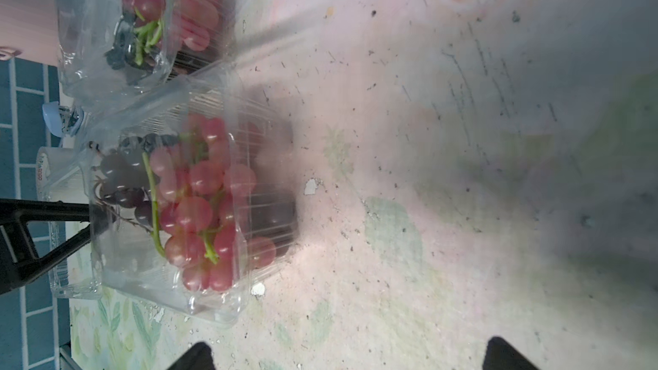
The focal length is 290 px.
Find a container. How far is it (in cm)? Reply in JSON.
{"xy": [189, 167], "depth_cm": 16.2}
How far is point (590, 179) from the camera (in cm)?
11.6
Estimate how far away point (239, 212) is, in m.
0.151
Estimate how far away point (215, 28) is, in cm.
22.4
